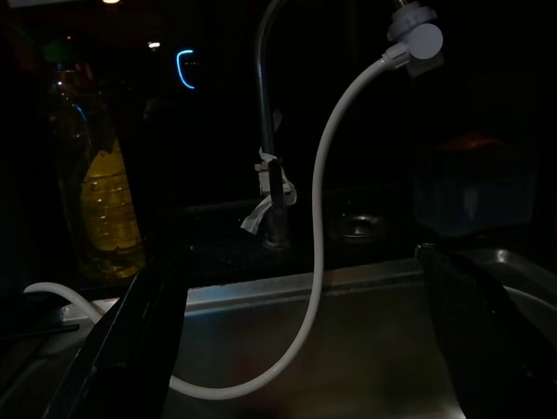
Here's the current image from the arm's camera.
### how far away is the spot at (274, 192) from the camera in this shot
Give it in centimeters. Round it.
40 cm

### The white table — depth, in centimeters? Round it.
no white table in view

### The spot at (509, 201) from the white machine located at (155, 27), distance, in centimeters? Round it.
white machine not found

